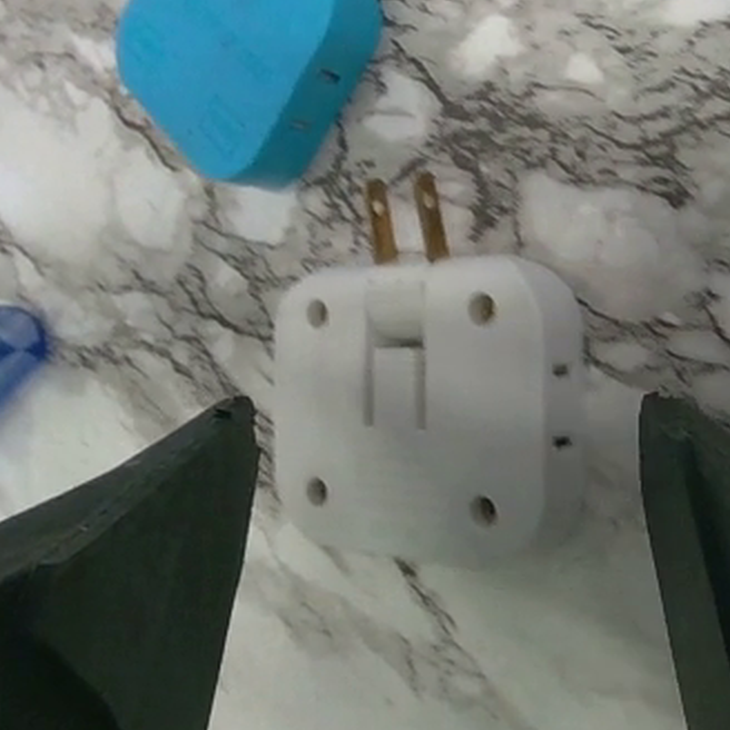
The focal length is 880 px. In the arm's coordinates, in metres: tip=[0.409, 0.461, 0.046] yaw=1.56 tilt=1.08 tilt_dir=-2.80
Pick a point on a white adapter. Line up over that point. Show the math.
White adapter: pixel (428, 401)
Spot straight below the gripper: (479, 422)
Error right in the image: about -0.011 m
Error up in the image: about 0.004 m
Image right, in the arm's axes = (cos(yaw), sin(yaw)) = (cos(1.56), sin(1.56)) = (0.011, 1.000)
Image up, in the arm's axes = (-sin(yaw), cos(yaw)) = (-1.000, 0.011)
Move = error right * image right + error up * image up = -0.011 * (0.011, 1.000) + 0.004 * (-1.000, 0.011) = (-0.004, -0.011) m
Goal = tip + move = (0.409, 0.461) + (-0.004, -0.011) = (0.405, 0.450) m
Length of the move = sqrt((-0.004)^2 + (-0.011)^2) = 0.012 m
Lined up to begin with (within 0.02 m)? 0.012 < 0.02, so yes
